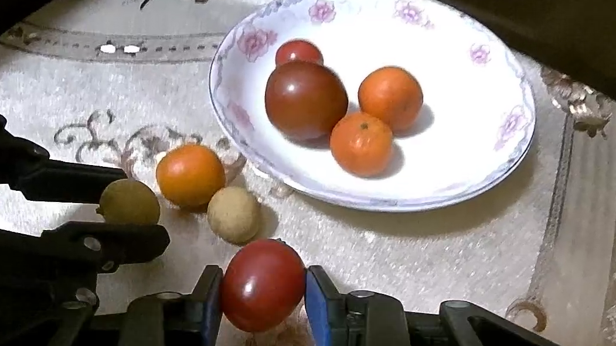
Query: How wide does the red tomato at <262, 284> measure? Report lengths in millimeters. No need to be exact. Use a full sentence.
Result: The red tomato at <262, 284> is roughly 31 mm across.
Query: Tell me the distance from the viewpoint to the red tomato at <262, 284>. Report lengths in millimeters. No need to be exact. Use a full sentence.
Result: The distance from the camera to the red tomato at <262, 284> comes out to 129 mm.
